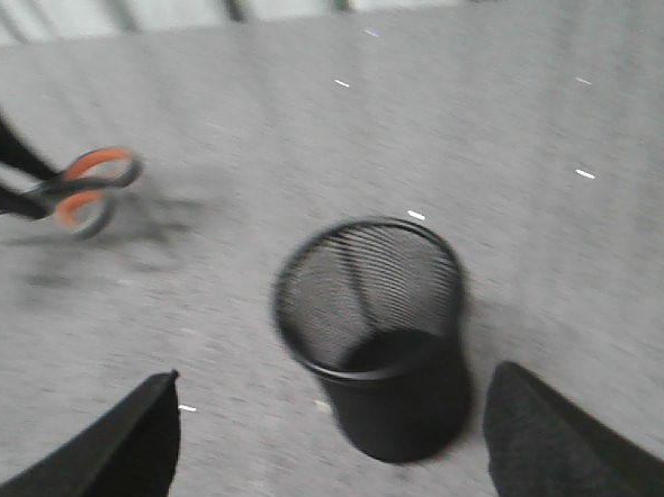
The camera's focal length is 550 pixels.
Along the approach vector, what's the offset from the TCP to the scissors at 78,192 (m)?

0.290m

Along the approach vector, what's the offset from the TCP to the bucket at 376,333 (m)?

0.192m

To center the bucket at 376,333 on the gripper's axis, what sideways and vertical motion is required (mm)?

27mm to the right and 86mm down

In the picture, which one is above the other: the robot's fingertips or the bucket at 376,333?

the bucket at 376,333

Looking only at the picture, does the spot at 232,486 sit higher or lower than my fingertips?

lower

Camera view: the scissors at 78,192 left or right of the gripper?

left

